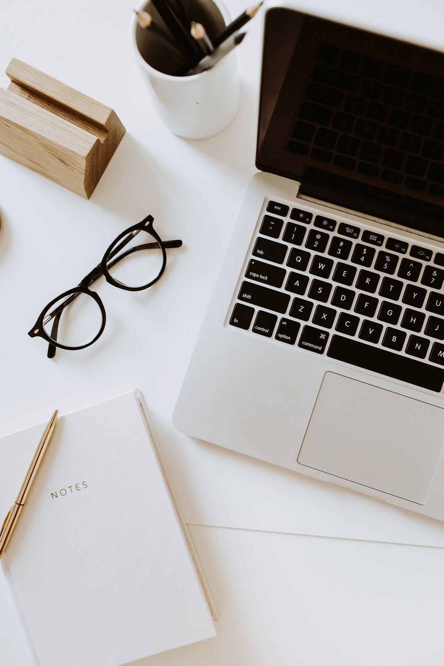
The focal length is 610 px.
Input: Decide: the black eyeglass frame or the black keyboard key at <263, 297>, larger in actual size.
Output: the black eyeglass frame
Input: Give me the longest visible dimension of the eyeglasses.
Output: approximately 0.126 metres
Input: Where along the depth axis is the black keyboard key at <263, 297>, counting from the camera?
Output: approximately 0.475 metres
